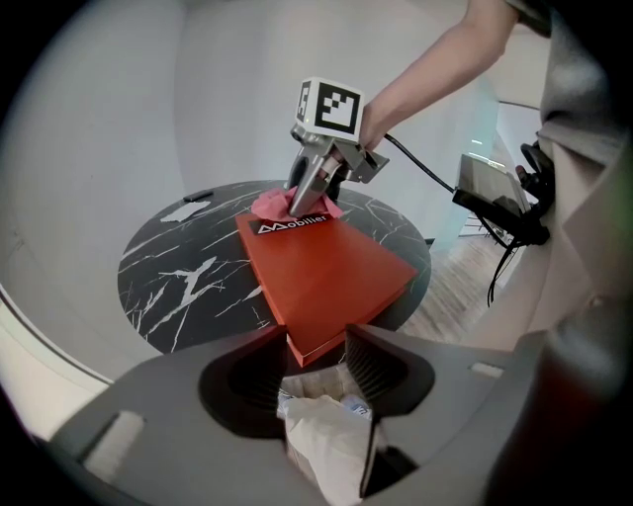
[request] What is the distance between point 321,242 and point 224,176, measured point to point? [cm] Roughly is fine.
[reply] About 97cm apart.
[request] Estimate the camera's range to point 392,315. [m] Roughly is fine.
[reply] Close to 0.16m.
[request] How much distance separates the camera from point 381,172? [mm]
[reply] About 993mm from the camera.
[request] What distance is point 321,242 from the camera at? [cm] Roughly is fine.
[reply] That's 21cm.
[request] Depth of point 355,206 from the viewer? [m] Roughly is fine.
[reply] I'd say 0.45m.
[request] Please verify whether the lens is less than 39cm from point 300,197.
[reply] yes
